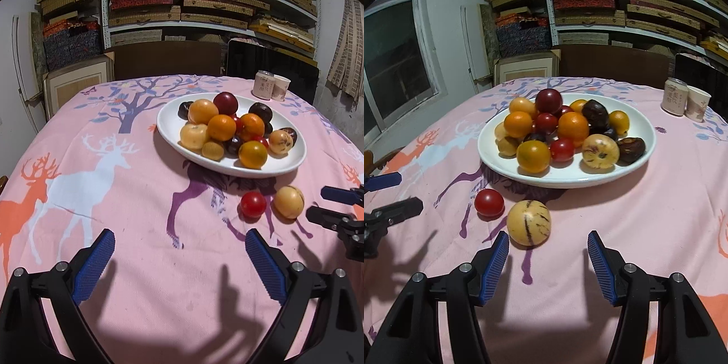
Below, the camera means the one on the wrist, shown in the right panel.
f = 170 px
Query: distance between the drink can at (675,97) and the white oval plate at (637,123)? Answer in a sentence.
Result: The segment joining the drink can at (675,97) and the white oval plate at (637,123) has a length of 207 mm.
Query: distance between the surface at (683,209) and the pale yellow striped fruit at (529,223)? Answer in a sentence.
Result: The segment joining the surface at (683,209) and the pale yellow striped fruit at (529,223) has a length of 165 mm.
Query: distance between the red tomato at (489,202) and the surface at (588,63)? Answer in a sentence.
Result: The segment joining the red tomato at (489,202) and the surface at (588,63) has a length of 1315 mm.
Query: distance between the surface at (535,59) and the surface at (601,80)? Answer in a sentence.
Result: The segment joining the surface at (535,59) and the surface at (601,80) has a length of 957 mm.
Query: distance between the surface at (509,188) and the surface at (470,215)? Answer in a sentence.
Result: The segment joining the surface at (509,188) and the surface at (470,215) has a length of 57 mm.
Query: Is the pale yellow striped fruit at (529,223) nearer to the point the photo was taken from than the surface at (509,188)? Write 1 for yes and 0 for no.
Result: 1
